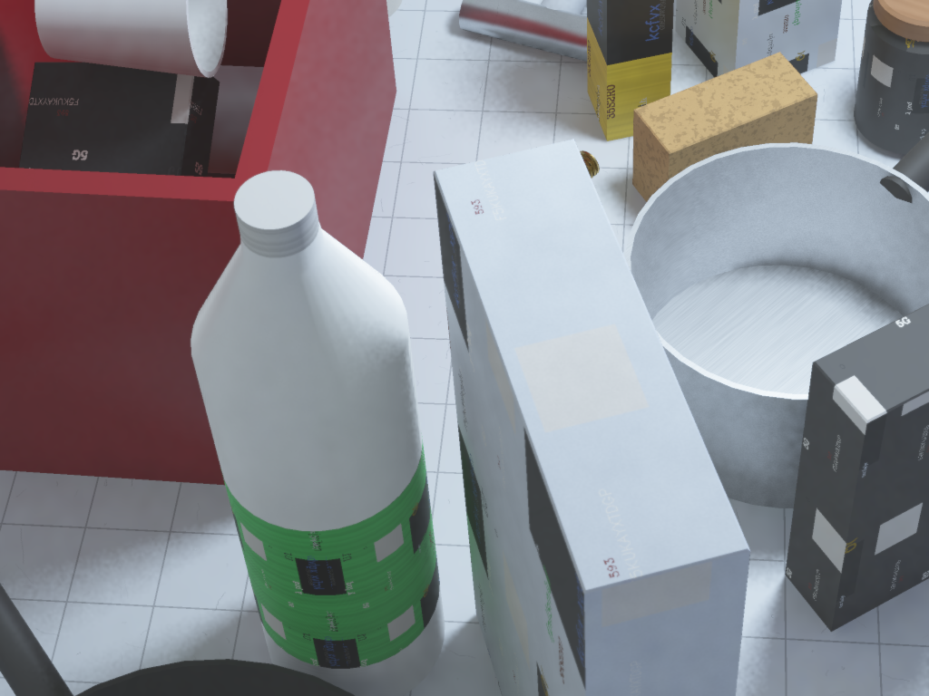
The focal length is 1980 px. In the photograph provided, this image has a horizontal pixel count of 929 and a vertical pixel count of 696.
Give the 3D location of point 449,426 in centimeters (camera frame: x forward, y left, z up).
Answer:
(105.5, 0.8, -4.2)

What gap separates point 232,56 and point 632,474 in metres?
0.621

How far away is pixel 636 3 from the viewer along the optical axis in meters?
1.101

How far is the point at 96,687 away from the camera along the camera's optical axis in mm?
915

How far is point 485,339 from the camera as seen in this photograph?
70.3 centimetres

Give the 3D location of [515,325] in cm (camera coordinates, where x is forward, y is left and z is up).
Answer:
(68.6, -1.8, 0.8)

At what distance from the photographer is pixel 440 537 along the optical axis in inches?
39.78

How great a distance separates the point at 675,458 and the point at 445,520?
381mm

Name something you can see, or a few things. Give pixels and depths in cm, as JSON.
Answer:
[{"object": "pot", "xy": [776, 287], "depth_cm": 109.7}]

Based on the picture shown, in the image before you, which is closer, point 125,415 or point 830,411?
point 830,411

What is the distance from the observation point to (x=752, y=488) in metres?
1.001

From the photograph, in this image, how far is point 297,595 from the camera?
875 mm

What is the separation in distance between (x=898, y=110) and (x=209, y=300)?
1.645 feet

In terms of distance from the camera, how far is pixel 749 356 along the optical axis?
3.503 ft

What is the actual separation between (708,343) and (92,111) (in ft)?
1.150

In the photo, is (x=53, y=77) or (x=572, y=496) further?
(x=53, y=77)

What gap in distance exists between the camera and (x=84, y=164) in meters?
1.029

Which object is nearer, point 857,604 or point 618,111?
point 857,604
